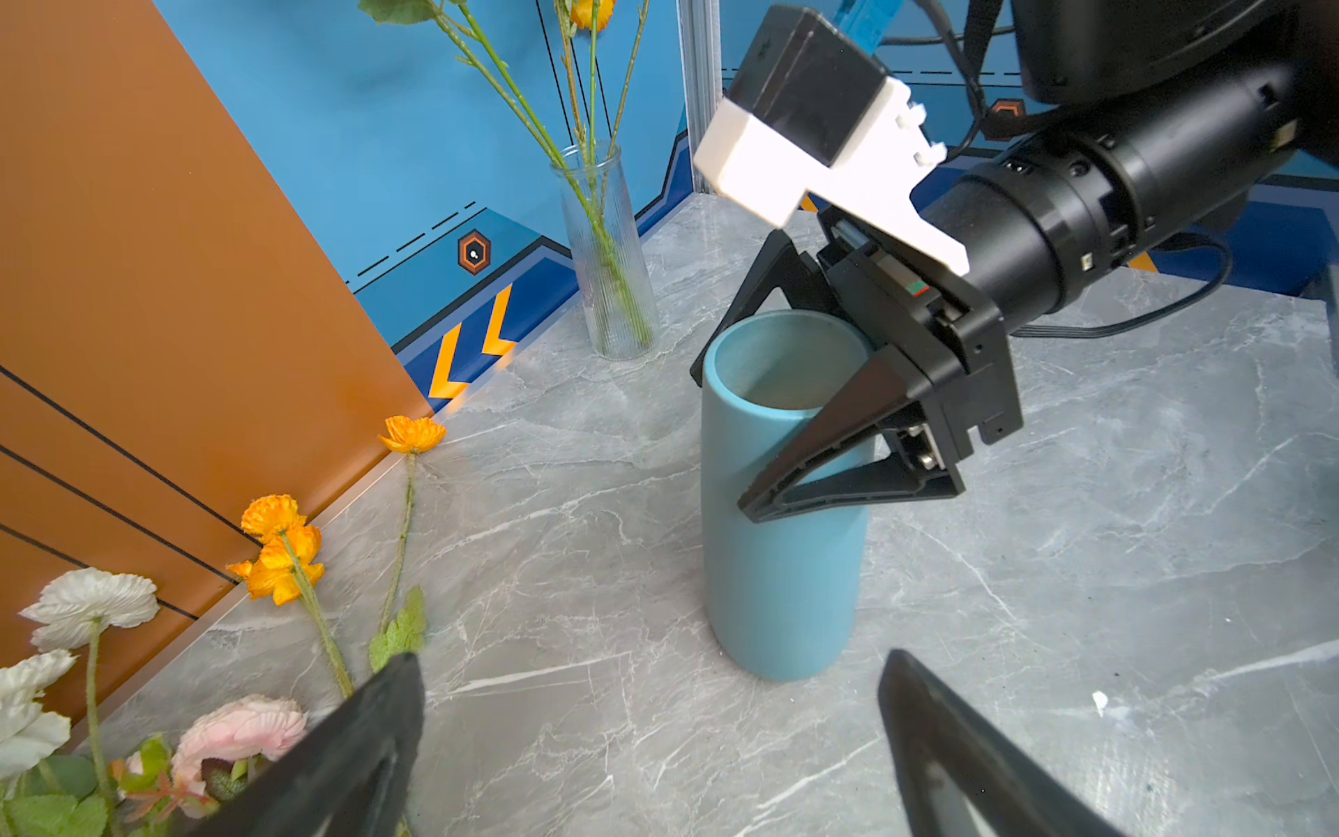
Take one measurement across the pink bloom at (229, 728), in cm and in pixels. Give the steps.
Physical size ≈ 3.5 cm
Edge pixels: (220, 706), (243, 758)
Size in pixels = √((243 - 220)² + (758 - 706)²) = 57 px
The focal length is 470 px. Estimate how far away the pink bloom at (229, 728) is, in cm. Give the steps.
Distance from the camera = focal length × physical size / size in pixels = 470 × 3.5 / 57 = 28.9 cm
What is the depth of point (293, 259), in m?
0.41
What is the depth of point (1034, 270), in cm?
16.2
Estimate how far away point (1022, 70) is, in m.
0.16
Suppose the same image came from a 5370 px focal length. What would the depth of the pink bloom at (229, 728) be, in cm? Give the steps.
Distance from the camera = focal length × physical size / size in pixels = 5370 × 3.5 / 57 = 329.7 cm
